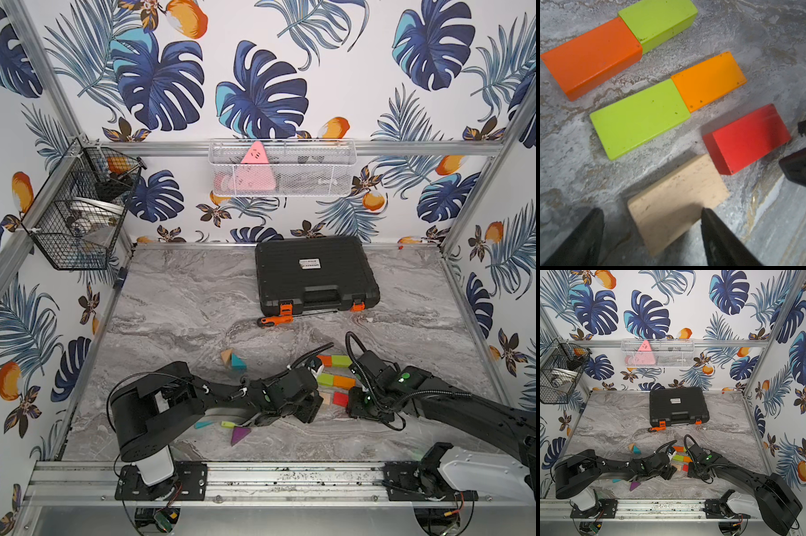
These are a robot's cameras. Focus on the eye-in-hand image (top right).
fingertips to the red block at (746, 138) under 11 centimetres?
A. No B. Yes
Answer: B.
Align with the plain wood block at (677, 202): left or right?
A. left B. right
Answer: B.
